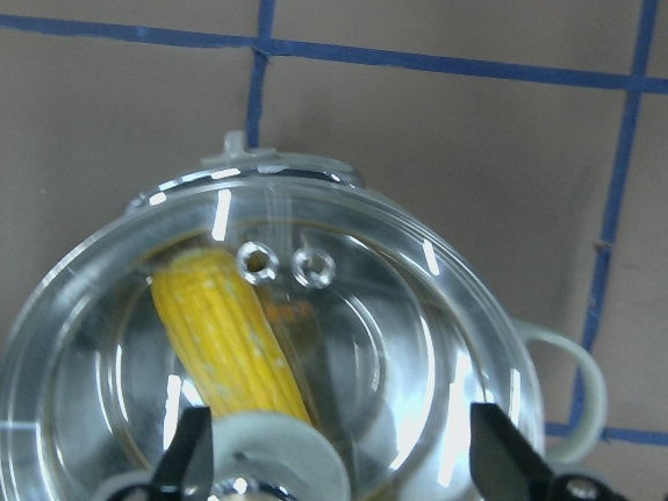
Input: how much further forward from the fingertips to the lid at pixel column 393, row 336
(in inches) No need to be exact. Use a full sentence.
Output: The gripper's remaining advance to be level with the lid is 5 inches.
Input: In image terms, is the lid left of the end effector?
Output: no
